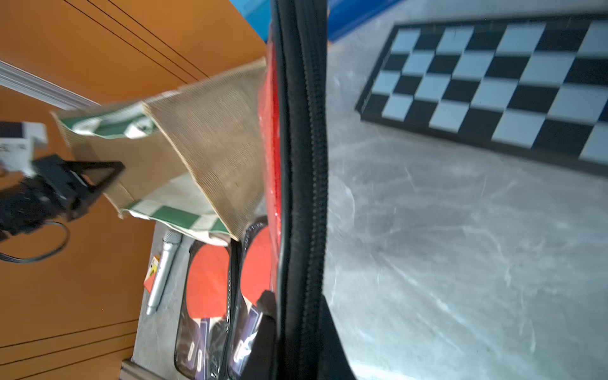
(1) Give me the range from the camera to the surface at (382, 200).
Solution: Around 356 mm.
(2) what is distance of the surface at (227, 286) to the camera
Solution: It's roughly 475 mm from the lens.
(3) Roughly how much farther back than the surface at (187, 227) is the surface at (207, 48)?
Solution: Roughly 193 mm.
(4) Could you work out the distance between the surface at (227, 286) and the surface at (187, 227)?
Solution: About 200 mm, straight-line.
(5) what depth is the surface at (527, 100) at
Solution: It's roughly 256 mm from the lens.
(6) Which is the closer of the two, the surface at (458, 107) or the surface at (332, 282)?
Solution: The surface at (458, 107), it seems.
